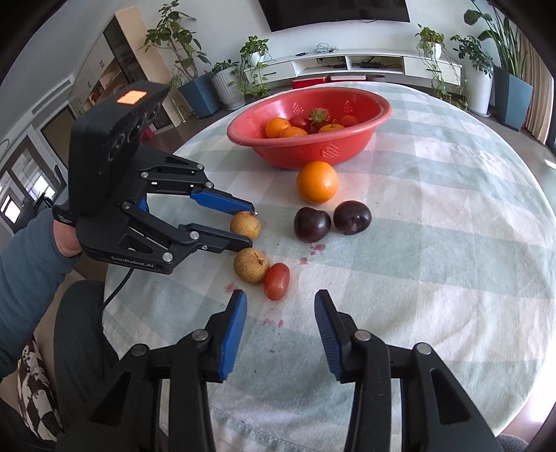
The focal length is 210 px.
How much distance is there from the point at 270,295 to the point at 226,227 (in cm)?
9.7

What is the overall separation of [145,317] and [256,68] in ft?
7.159

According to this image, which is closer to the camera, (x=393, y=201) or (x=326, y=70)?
(x=393, y=201)

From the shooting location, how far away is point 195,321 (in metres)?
0.158

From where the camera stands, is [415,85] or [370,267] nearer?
[370,267]

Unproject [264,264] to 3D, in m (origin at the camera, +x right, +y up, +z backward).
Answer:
(-0.010, -0.017, -0.155)

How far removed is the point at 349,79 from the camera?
1.464m

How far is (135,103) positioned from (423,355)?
0.608 ft

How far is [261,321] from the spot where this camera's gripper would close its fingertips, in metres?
0.030

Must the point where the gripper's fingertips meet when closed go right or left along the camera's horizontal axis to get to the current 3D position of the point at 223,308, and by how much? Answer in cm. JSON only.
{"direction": "left", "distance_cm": 4.5}

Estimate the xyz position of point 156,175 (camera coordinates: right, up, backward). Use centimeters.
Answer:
(-11.0, 6.0, -16.3)

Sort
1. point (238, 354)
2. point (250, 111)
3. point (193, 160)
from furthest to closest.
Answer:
1. point (193, 160)
2. point (250, 111)
3. point (238, 354)

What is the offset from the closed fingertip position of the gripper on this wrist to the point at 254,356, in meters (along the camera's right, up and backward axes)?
(-0.018, -0.042, -0.001)

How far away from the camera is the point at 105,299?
0.653ft

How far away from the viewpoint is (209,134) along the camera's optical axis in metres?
0.389

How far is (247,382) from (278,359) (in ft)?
0.088

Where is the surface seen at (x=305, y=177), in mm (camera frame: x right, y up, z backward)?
(23, 55, -178)

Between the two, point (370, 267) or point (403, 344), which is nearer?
point (403, 344)

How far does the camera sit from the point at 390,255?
0.146m

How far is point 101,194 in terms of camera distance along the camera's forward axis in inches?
4.05

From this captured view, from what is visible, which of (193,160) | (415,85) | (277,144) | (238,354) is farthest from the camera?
(415,85)

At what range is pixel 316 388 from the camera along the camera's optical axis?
0.106 meters

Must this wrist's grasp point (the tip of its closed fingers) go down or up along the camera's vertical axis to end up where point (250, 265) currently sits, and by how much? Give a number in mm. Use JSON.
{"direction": "up", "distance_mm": 19}

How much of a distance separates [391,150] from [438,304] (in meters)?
0.184

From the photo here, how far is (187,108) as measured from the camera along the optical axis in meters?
2.340

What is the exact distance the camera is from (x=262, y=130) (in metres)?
0.273

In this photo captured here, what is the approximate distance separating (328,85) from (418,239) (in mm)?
481
